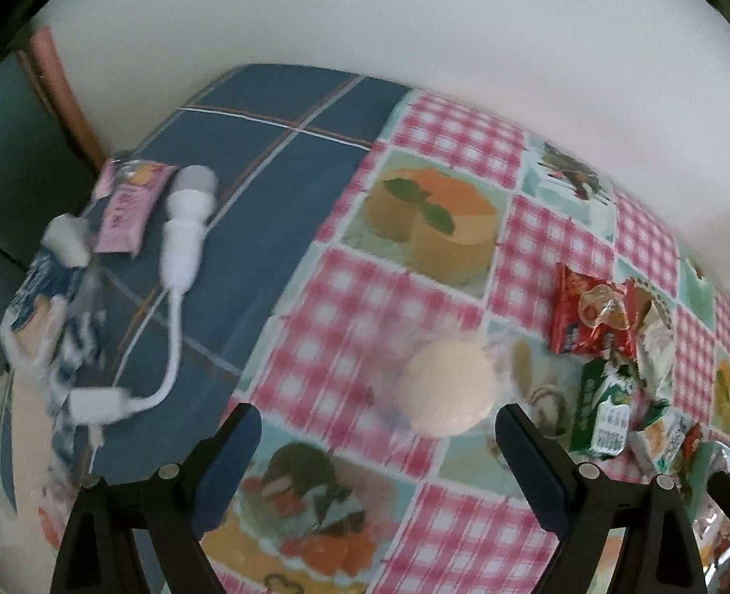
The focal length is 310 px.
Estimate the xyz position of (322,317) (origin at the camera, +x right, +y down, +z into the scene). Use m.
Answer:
(-0.028, 0.013, 0.203)

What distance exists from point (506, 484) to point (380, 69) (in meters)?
0.455

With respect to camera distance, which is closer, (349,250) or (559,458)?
(559,458)

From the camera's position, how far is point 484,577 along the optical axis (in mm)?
133

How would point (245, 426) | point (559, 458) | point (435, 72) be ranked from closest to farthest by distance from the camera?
point (559, 458)
point (245, 426)
point (435, 72)

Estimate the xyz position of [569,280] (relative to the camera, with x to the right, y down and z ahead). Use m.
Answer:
(0.159, -0.016, 0.204)

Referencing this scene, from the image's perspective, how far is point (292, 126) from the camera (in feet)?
0.927

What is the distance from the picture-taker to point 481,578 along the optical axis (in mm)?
132

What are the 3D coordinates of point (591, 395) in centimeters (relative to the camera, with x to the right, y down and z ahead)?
(16.4, 6.8, 17.1)

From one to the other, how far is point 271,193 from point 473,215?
0.556 feet

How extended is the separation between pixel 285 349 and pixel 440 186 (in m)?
0.182

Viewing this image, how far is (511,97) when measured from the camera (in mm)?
279

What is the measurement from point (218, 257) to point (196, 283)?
0.026 metres

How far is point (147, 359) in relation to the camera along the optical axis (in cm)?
18.4

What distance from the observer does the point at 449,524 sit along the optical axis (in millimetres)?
151

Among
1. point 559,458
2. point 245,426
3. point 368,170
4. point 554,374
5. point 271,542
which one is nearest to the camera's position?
point 559,458

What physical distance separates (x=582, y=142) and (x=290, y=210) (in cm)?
34.2

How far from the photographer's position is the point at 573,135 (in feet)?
0.888

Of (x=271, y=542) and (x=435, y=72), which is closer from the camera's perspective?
(x=271, y=542)

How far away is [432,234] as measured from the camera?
0.761ft

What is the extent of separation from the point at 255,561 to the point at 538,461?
18.6cm

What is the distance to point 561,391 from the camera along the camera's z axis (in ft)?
0.615

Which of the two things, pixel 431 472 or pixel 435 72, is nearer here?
pixel 431 472
